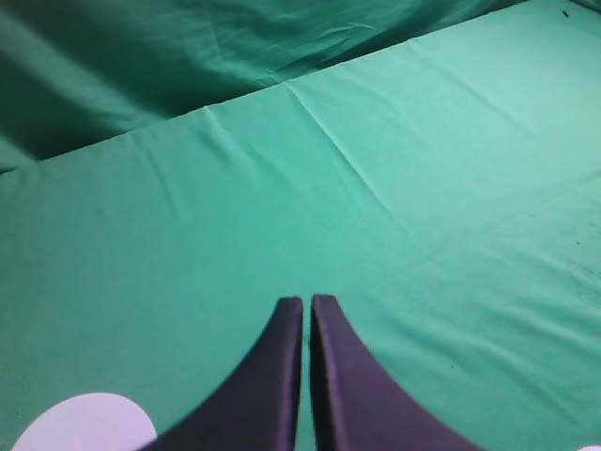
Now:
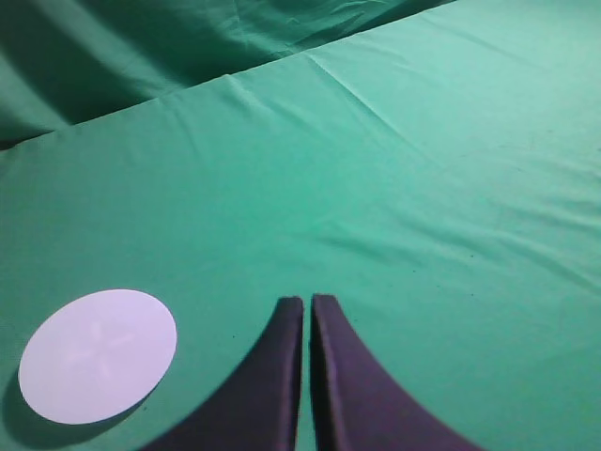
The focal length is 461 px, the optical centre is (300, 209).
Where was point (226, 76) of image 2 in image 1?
[204, 109]
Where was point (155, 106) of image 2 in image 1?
[127, 144]
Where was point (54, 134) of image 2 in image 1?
[15, 174]
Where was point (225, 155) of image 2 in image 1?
[204, 217]
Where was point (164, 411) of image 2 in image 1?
out of view
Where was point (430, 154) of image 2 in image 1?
[414, 234]
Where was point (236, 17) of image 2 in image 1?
[215, 46]
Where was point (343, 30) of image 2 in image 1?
[328, 55]
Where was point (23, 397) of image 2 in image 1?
out of view
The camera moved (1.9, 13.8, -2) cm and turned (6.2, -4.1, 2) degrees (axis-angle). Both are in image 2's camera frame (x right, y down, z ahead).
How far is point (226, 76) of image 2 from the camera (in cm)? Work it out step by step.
Match in image 1: (204, 109)
Lens distortion: small
Corrected for the turn = (204, 109) rotated by (-6.2, 4.1, -2) degrees = (237, 164)
Parallax in y = 164 − 76 = 88 px
Pixels from centre = 164 − 209 = -45 px
Depth = (focal length × move down − pixels from centre × move ahead) ÷ parallax = (461 × 13.8 − (-45) × (-2)) ÷ 88 = (6361.8 − 90) ÷ 88 = 6271.8 ÷ 88 = 71.3 cm
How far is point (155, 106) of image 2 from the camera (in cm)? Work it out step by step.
Match in image 1: (127, 144)
Lens distortion: small
Corrected for the turn = (127, 144) rotated by (-6.2, 4.1, -2) degrees = (164, 201)
Parallax in y = 201 − 106 = 95 px
Pixels from centre = 201 − 209 = -8 px
Depth = (focal length × move down − pixels from centre × move ahead) ÷ parallax = (461 × 13.8 − (-8) × (-2)) ÷ 95 = (6361.8 − 16) ÷ 95 = 6345.8 ÷ 95 = 66.8 cm
